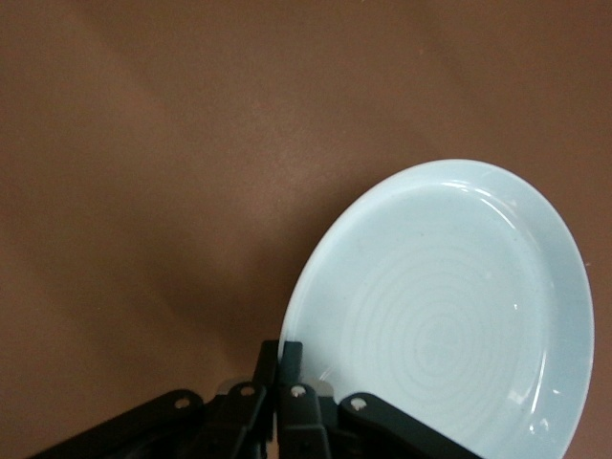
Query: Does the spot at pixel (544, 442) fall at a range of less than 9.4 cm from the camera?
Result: no
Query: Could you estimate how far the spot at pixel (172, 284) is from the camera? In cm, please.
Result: 21.0 cm
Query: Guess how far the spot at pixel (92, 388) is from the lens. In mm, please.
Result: 206 mm
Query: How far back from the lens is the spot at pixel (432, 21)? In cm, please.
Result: 22.9 cm
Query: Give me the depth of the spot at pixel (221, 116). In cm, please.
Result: 21.0 cm
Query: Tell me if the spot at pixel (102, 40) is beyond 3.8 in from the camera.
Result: yes
